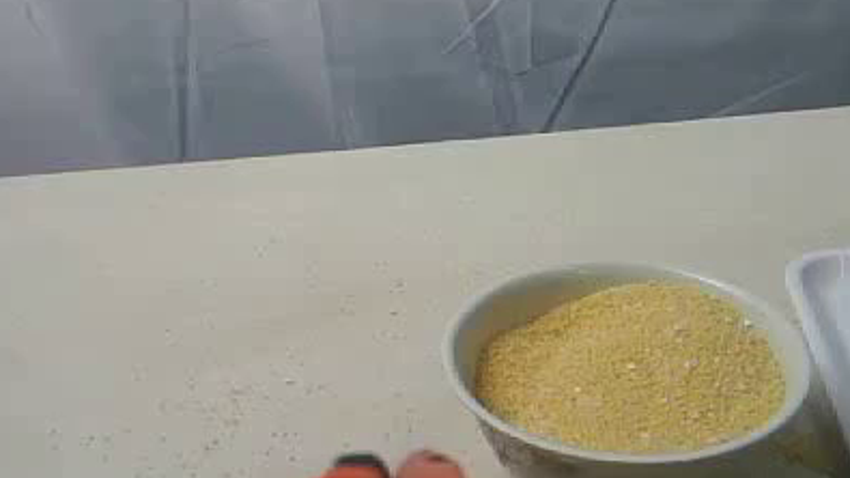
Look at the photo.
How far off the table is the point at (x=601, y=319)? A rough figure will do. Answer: Around 4 centimeters
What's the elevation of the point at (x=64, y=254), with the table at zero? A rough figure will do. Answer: Around 0 centimeters
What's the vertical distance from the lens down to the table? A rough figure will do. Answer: Around 27 centimeters
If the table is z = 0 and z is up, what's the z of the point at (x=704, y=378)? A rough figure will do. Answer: Around 5 centimeters
